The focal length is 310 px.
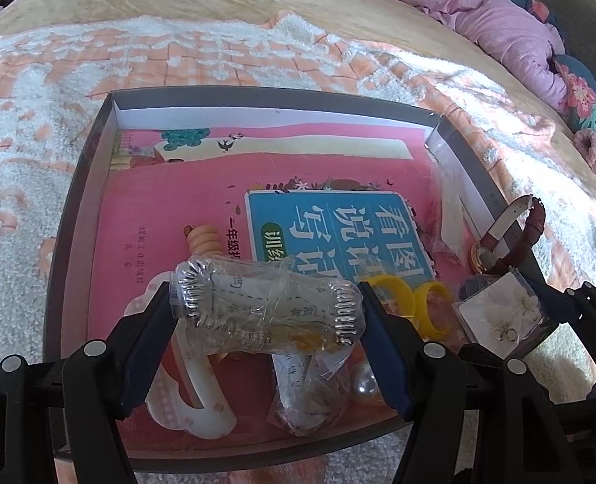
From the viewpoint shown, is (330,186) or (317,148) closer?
(330,186)

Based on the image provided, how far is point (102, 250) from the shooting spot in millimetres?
149

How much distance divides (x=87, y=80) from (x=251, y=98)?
0.594 ft

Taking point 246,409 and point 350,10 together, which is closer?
point 246,409

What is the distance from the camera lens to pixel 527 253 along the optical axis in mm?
172

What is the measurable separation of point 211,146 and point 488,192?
0.232 metres

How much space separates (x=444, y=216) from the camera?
204mm

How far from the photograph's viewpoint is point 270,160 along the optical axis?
8.42 inches

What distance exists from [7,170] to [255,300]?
219 mm

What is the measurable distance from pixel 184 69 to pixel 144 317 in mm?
274

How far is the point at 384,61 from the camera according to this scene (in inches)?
14.14

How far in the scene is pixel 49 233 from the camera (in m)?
0.142

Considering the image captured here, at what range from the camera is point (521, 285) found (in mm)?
154

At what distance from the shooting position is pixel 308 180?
0.212 meters

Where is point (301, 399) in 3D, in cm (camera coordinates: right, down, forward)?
(0.3, 6.4, 11.3)

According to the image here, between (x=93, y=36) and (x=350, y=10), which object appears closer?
(x=93, y=36)

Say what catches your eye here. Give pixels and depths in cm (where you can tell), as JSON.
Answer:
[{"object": "clear plastic packet", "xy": [264, 304]}, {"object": "white hair clip", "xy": [212, 417], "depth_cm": 10.2}, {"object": "pink quilt", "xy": [489, 9], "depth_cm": 67.4}, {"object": "grey tray", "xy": [264, 94], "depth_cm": 21.3}]

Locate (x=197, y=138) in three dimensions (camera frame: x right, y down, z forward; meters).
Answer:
(-0.074, -0.077, 0.212)
